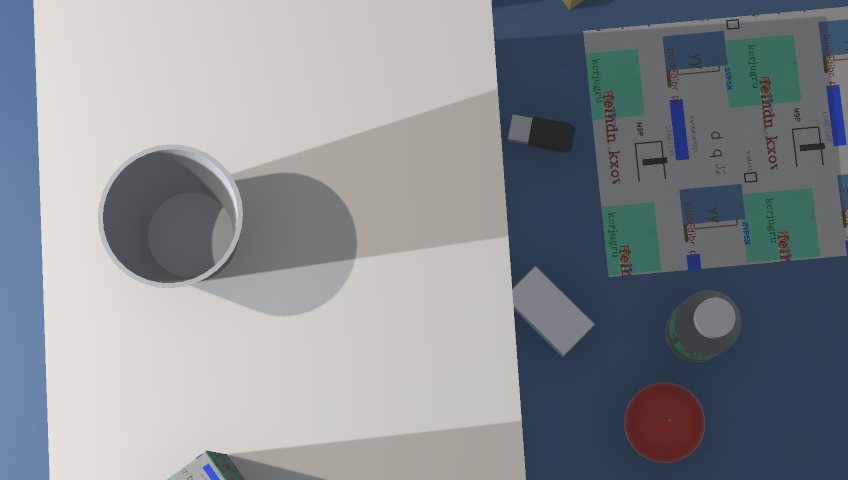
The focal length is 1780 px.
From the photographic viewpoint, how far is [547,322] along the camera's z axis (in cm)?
144.2

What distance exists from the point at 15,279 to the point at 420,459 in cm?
51.0

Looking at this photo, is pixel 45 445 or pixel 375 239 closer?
pixel 375 239

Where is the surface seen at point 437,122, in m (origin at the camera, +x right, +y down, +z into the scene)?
(0.009, -0.076, 1.146)

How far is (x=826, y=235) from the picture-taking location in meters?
1.47

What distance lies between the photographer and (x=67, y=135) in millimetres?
1152

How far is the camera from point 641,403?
4.606 ft

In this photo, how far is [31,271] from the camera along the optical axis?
1483mm

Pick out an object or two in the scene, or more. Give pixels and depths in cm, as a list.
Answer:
- plug [542, 133]: 147.0 cm
- box [550, 312]: 144.3 cm

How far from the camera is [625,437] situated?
1450 mm

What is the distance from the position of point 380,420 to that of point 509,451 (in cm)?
8.3

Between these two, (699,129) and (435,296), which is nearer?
(435,296)

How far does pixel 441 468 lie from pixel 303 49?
28.5 cm

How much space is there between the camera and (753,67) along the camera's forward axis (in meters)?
1.49

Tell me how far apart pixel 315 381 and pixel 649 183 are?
0.46 m

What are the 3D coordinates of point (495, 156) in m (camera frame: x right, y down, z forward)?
(0.046, -0.054, 1.142)

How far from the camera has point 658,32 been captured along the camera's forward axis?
149.7cm

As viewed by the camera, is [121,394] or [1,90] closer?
[121,394]
